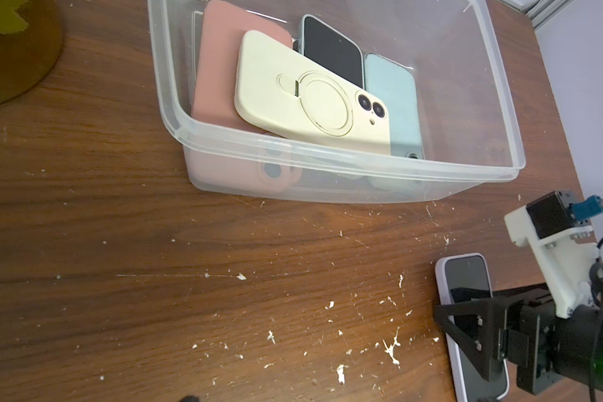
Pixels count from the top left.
Tell me how much farther the gripper must advance to line up with the phone located at [293, 99]. No need to be exact.
Answer:
196 millimetres
To grab the phone located at [293, 99], do I steer left or right?
Answer:
left
